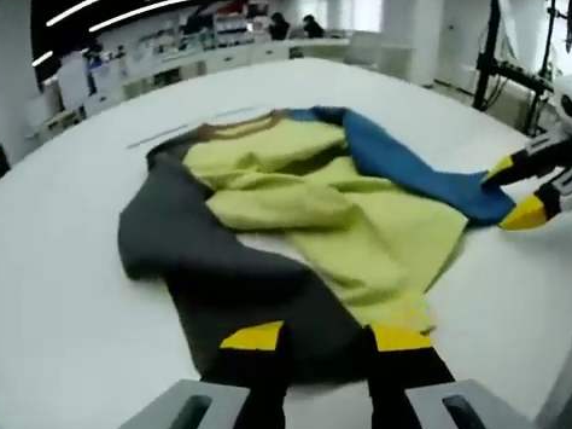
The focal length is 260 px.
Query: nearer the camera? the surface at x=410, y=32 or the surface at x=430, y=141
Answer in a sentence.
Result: It's the surface at x=430, y=141.
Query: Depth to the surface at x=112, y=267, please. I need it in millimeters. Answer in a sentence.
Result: It's 188 mm away.
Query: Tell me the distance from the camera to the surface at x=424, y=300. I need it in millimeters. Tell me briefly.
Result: Around 135 mm.
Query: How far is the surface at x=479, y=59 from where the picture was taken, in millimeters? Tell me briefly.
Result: Close to 495 mm.
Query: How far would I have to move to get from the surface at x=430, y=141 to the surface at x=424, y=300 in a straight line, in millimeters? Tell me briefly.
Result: Straight line: 264 mm.
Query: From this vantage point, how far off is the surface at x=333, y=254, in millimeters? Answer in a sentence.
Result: That's 175 mm.
